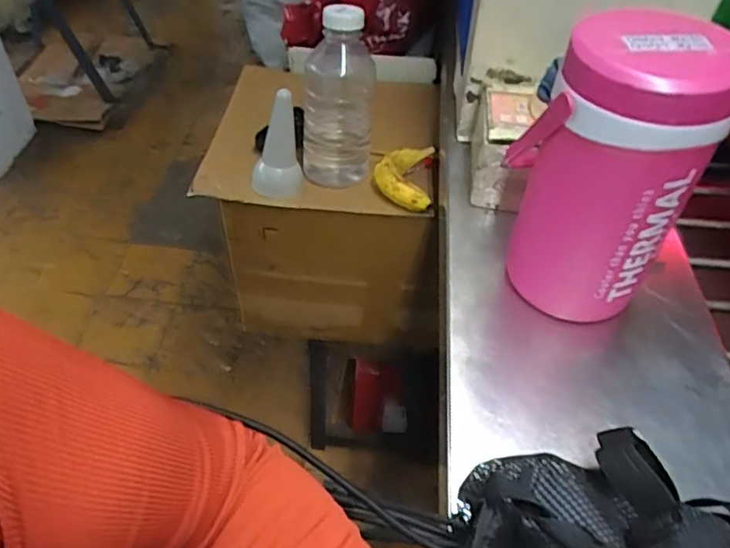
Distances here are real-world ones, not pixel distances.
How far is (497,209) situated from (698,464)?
1.024ft

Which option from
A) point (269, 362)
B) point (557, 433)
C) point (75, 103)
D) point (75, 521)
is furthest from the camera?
point (75, 103)

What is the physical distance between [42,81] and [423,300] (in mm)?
2045

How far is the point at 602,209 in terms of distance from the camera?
0.476 m

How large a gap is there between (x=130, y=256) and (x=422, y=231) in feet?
3.829

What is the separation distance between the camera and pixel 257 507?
302mm

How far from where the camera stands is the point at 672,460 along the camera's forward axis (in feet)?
1.510

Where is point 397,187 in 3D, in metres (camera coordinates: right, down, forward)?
(0.041, -0.111, 0.773)

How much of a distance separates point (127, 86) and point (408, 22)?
1736 millimetres

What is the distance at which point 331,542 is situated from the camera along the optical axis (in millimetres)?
294

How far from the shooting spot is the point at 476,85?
27.64 inches

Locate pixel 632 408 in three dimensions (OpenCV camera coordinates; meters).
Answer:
(0.213, 0.107, 0.489)

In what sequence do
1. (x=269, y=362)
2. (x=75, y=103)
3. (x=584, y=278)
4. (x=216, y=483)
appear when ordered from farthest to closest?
(x=75, y=103) → (x=269, y=362) → (x=584, y=278) → (x=216, y=483)

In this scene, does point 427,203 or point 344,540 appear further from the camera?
point 427,203

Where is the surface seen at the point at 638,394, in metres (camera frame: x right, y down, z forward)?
(0.221, 0.097, 0.497)

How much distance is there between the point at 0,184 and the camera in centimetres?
190.5

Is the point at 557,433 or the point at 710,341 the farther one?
the point at 710,341

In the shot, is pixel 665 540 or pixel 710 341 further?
pixel 710 341

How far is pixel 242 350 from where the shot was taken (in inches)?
60.85

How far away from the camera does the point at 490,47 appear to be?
667mm

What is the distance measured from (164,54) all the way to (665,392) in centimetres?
245.9

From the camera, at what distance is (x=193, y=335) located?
1.583m

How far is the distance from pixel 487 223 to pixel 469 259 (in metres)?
0.048
